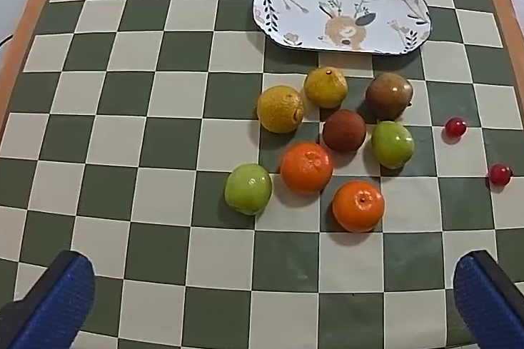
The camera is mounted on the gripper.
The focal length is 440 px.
Going to the green apple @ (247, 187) after the brownish fruit @ (342, 132), would the gripper head left or right?
Options: left | right
left
To swap the places of the green apple and the brownish fruit @ (342, 132), which way in the image must the green apple move, left or right?
Options: left | right
right
Would a sleeve tailored to the floral plate @ (303, 9) be too loose on the green apple?
Options: no | yes
yes
If objects were handed over in order from the top of the image to the bottom, which of the brownish fruit @ (342, 132) or the green apple would be handed over last?
Options: the green apple | the brownish fruit
the green apple
Suppose the length of the green apple minus the length of the floral plate @ (303, 9) came out below zero. Must something have gone wrong?
Options: yes | no
no
